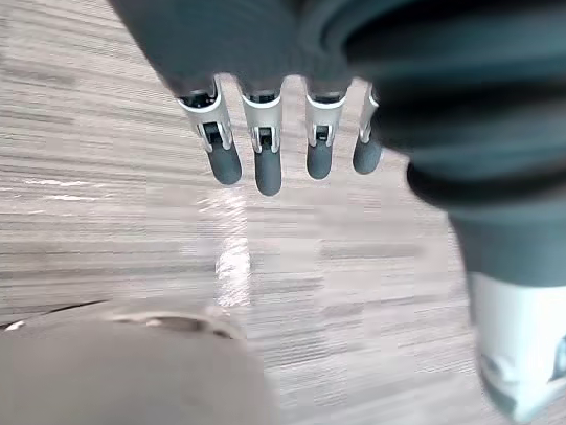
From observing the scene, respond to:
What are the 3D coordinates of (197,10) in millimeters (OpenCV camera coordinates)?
(-17, -40, 66)

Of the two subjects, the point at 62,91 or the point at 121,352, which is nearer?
the point at 121,352

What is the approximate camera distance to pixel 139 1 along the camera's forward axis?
0.209ft

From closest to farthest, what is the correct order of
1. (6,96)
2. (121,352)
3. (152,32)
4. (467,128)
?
(467,128) → (152,32) → (121,352) → (6,96)

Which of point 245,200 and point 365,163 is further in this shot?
point 245,200

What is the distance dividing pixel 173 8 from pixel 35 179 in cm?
50.0

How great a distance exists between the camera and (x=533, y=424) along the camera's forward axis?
2.690ft

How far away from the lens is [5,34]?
46.1 centimetres

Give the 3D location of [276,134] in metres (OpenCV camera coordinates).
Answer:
(-0.003, -0.036, 0.146)

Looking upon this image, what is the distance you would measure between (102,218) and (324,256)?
0.389 meters

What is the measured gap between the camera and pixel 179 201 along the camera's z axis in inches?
20.41

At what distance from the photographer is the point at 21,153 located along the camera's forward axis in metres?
0.447

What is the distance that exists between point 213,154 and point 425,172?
0.115 metres

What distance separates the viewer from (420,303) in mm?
709

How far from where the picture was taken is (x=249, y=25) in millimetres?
67

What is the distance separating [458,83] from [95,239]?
515mm

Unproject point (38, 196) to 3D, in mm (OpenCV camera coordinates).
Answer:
(-339, -22, 447)

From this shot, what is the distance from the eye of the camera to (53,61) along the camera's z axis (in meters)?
0.480

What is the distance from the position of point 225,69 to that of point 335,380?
63.2cm

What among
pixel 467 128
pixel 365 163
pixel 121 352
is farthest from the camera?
pixel 121 352

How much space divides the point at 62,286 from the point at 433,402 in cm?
76.9

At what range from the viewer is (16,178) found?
1.443ft

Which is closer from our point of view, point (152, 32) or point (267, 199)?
point (152, 32)
